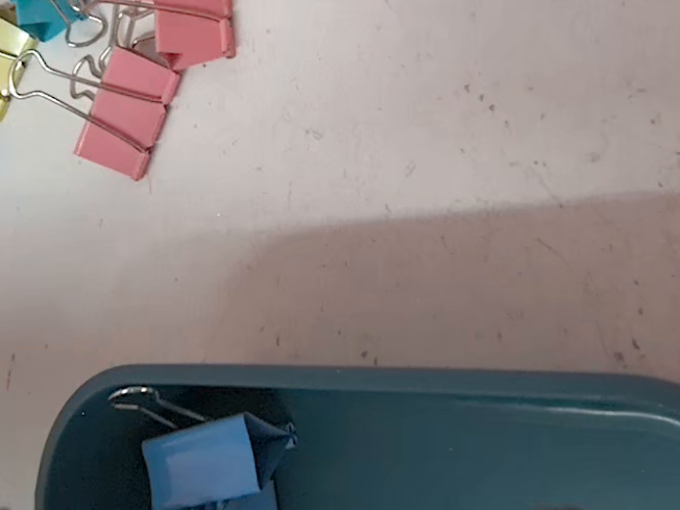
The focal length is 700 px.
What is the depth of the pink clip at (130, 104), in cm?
30.8
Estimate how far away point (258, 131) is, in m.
0.301
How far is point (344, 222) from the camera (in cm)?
27.4
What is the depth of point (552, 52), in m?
0.240
